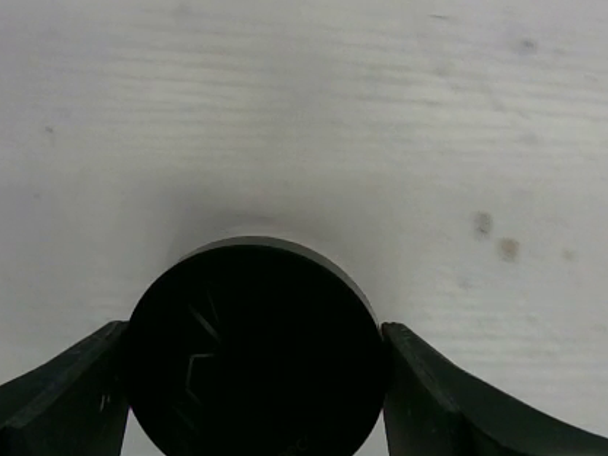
[INFO] Euclidean distance the surface at (x=360, y=235) to the surface at (x=215, y=127) (centimeters): 5
[INFO] the surface at (x=215, y=127)/the surface at (x=101, y=331) farther from lens: surface at (x=215, y=127)
[INFO] the surface at (x=80, y=329) depth (from camera) (centimeters): 18
[INFO] range to the surface at (x=416, y=24) (centimeters): 16
[INFO] the surface at (x=360, y=235) z distance from camera (centimeters): 17
[INFO] sensor-to-surface at (x=476, y=147) distance (centimeters): 17
[INFO] the surface at (x=586, y=146) depth from viewpoint (centimeters): 17
